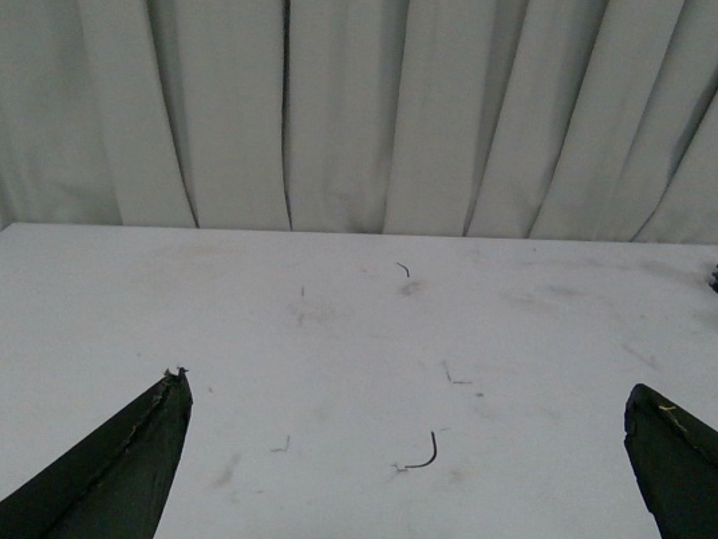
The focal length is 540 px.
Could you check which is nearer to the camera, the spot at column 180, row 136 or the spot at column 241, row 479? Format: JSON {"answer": "spot at column 241, row 479"}
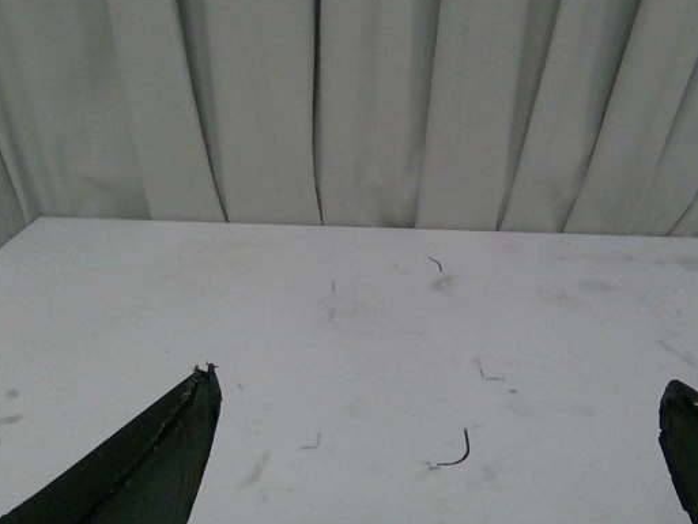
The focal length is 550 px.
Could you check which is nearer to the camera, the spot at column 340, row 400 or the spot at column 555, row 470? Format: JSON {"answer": "spot at column 555, row 470"}
